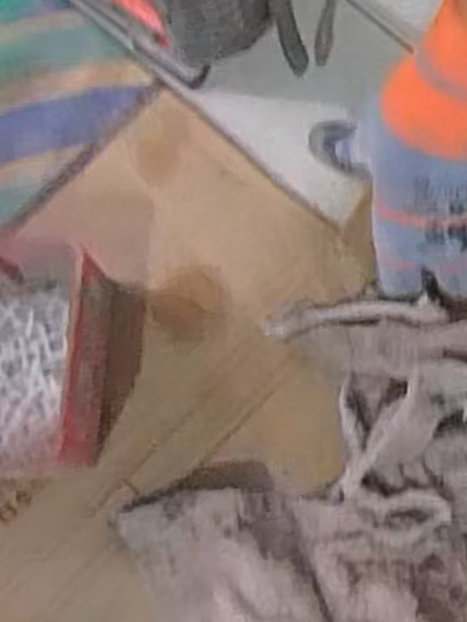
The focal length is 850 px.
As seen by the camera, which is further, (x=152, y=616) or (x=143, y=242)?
(x=143, y=242)

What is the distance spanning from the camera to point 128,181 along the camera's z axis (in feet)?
1.451

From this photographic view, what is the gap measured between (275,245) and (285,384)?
6.9cm

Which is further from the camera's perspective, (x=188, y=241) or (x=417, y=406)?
(x=188, y=241)

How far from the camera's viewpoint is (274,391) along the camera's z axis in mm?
416

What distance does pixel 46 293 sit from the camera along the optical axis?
42.9cm

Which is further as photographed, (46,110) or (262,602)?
(46,110)

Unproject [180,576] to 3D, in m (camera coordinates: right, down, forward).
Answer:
(-0.021, 0.112, 0.388)

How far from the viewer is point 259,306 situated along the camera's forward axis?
0.424m

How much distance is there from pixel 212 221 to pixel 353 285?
0.257 ft

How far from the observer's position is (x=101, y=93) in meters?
0.454

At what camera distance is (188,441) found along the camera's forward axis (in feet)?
1.354

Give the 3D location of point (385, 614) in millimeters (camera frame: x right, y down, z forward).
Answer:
(62, 119, 349)

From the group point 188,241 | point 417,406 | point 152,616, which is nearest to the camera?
point 417,406

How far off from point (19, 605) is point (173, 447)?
9.1 cm

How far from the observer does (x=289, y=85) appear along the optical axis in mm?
460

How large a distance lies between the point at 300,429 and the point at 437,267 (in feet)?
0.328

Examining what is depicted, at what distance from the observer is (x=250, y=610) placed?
36.9cm

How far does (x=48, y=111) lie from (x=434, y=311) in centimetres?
22.6

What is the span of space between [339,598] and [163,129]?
24.2 centimetres

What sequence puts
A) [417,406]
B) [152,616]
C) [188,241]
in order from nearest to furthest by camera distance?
[417,406] → [152,616] → [188,241]

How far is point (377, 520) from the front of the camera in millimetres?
366

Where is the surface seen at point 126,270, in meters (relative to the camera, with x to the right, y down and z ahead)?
(-0.051, -0.021, 0.430)
